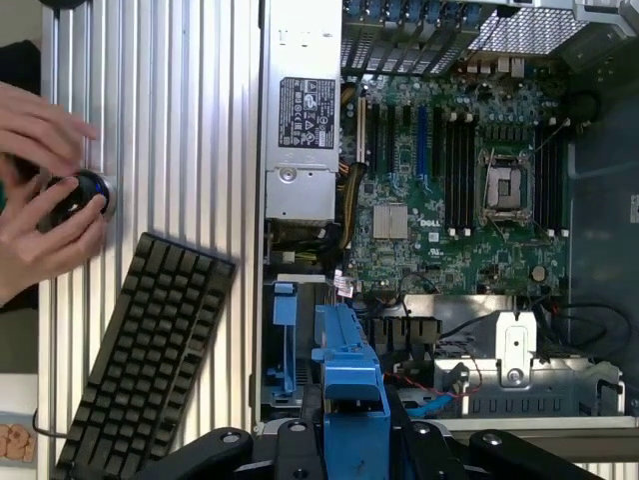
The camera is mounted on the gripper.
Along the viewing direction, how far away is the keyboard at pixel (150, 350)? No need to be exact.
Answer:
about 47 cm
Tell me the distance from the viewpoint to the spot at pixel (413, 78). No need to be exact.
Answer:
about 51 cm
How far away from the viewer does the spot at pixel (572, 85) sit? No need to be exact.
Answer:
about 52 cm
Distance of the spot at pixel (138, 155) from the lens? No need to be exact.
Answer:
about 50 cm
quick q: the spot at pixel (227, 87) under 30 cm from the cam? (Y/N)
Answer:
N
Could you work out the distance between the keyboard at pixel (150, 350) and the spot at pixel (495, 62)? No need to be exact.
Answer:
about 56 cm
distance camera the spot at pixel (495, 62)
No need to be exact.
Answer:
about 50 cm
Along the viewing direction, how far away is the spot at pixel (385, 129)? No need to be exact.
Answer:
about 51 cm
